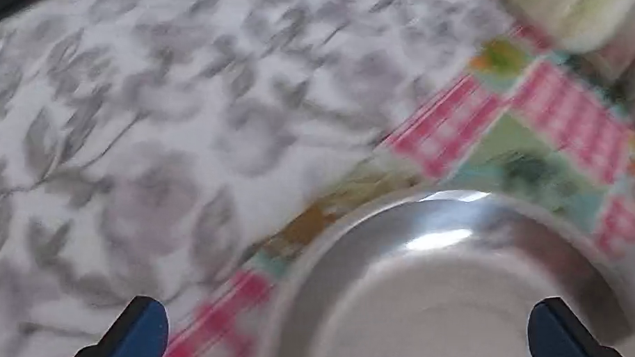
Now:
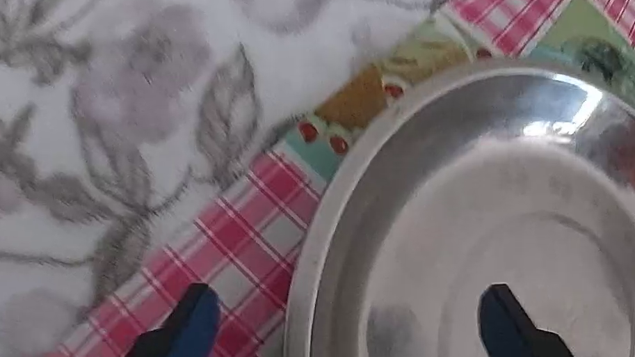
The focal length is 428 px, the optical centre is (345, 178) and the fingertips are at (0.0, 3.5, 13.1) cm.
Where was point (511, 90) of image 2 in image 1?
[426, 211]
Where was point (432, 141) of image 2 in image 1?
[361, 254]
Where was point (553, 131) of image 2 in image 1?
[468, 238]
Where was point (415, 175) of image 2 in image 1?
[350, 278]
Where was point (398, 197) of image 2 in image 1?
[337, 294]
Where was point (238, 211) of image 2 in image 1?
[222, 306]
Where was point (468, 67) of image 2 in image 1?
[391, 196]
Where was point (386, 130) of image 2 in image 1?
[322, 247]
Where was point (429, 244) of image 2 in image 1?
[366, 328]
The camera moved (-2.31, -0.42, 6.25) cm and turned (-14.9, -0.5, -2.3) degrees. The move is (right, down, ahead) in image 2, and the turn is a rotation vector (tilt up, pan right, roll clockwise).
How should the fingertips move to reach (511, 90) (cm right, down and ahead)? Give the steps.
In image 1: (426, 211)
Lens distortion: too large to triangulate
Depth by eye ≈ 16.4 cm
Right of the camera ≈ 6.8 cm
Down from the camera ≈ -3.6 cm
Offset = (right, down, depth) − fingertips = (6.8, -3.6, 16.4) − (0.0, 3.5, 13.1) = (6.8, -7.1, 3.3) cm
Would the fingertips close on that exact spot? no
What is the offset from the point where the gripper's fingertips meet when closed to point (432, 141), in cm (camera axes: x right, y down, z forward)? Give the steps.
In image 1: (361, 254)
Lens distortion: small
Corrected for the turn = (361, 254) rotated by (14.9, 0.5, 2.3) degrees = (364, 143)
Disparity in x = 364 − 432 = -68 px
Pixels from centre = 364 − 345 = 19 px
Depth = (focal length × move right − pixels from centre × move ahead) / disparity = (428 × (-2.31) − 19 × 6.25) / (-68) = (-988.68 − 118.75) / (-68) = -1107.43 / (-68) = 16.3 cm
Right of the camera = (x − centre x) × depth / focal length = (432 − 345) × 16.3 / 428 = 3.3 cm
Down from the camera = (y − centre y) × depth / focal length = (141 − 178) × 16.3 / 428 = -1.4 cm
Offset = (right, down, depth) − fingertips = (3.3, -1.4, 16.3) − (0.0, 3.5, 13.1) = (3.3, -4.9, 3.2) cm
Would the fingertips close on that exact spot? no
